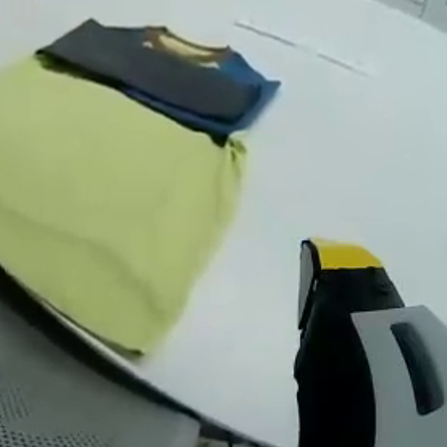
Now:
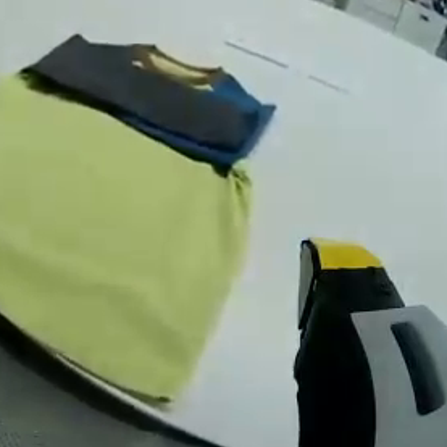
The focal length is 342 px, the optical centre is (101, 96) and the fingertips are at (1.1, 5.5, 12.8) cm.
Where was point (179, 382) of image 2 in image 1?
[154, 338]
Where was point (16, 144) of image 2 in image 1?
[27, 116]
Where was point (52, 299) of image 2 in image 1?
[44, 253]
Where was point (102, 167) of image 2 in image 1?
[103, 136]
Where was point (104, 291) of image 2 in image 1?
[92, 248]
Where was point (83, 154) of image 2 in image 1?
[87, 124]
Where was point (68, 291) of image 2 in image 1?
[59, 246]
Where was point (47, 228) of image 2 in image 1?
[47, 190]
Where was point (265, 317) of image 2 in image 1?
[250, 282]
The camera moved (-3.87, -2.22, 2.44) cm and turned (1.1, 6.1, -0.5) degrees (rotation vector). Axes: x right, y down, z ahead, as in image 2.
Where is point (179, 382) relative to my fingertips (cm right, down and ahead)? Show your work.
In image 1: (154, 338)
Lens distortion: too large to triangulate
Depth ≈ 17.1 cm
Right of the camera ≈ 5.4 cm
Down from the camera ≈ 20.0 cm
Offset = (right, down, depth) - fingertips = (5.4, 20.0, 17.1) - (1.1, 5.5, 12.8) = (4.3, 14.5, 4.3) cm
Between the fingers? no
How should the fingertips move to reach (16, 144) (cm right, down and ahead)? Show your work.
In image 1: (27, 116)
Lens distortion: small
Corrected for the turn = (27, 116) rotated by (-1.1, -6.1, 0.5) degrees = (-13, 122)
Shift in x = -13 - 16 = -29 px
Pixels from centre = -13 - 101 = -114 px
Depth = (focal length * move right - pixels from centre * move ahead) / shift = (342 * (-3.87) - (-114) * 2.44) / (-29) = (-1323.54 - (-278.16)) / (-29) = -1045.38 / (-29) = 36.0 cm
Right of the camera ≈ -9.2 cm
Down from the camera ≈ 5.2 cm
Offset = (right, down, depth) - fingertips = (-9.2, 5.2, 36.0) - (1.1, 5.5, 12.8) = (-10.3, -0.3, 23.2) cm
Between the fingers? no
